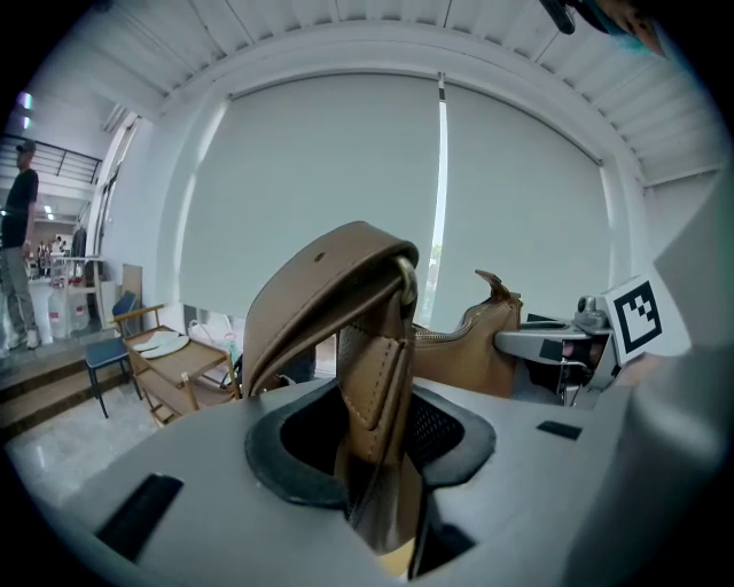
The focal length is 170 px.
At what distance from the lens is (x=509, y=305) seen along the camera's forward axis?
0.575ft

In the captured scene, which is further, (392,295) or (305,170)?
(305,170)

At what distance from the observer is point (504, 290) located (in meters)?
0.18

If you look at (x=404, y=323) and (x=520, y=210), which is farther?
(x=520, y=210)

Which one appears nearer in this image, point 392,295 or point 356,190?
point 392,295

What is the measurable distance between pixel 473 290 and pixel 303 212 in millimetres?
963

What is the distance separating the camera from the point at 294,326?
0.246 ft

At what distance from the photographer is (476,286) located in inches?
31.66

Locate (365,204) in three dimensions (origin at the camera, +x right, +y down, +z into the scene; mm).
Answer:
(-15, -433, 804)

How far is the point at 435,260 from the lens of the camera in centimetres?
81.2

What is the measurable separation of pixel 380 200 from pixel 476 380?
0.85 meters

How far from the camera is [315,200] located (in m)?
0.81

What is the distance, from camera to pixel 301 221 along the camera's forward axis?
2.714 ft

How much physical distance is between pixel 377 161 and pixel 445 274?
0.68m

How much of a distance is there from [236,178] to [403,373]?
1349mm

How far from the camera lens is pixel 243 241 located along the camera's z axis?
2.788 ft

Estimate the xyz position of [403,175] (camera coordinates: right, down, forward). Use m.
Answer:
(0.178, -0.592, 0.778)
